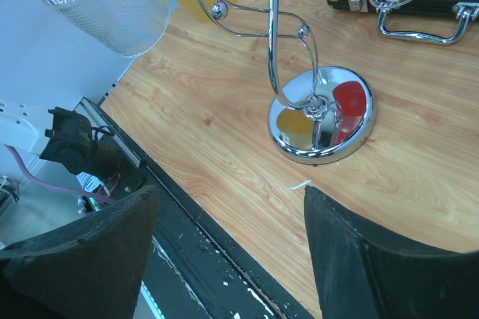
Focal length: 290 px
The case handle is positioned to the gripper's right.
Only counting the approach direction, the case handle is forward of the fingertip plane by 252 millimetres.
